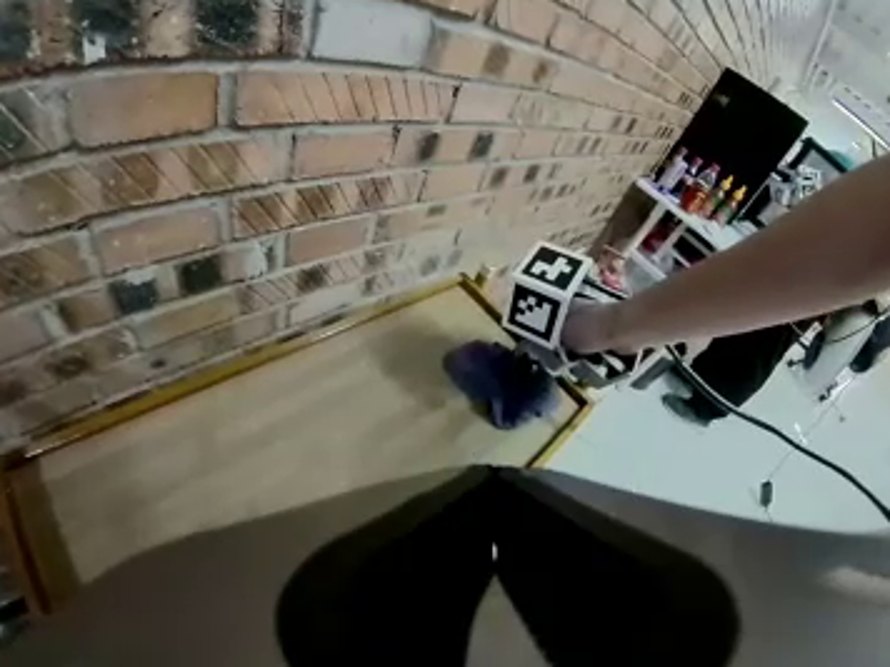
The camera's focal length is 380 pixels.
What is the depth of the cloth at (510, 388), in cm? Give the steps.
Physical span ≈ 13.5 cm
Edge pixels: (464, 342), (538, 416)
Span in pixels = √((538 − 464)² + (416 − 342)²) = 105 px
Distance = focal length × physical span ÷ span in pixels = 380 × 13.5 ÷ 105 = 48.9 cm
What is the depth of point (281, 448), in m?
0.329
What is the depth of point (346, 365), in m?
0.424
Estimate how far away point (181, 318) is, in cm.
33.7
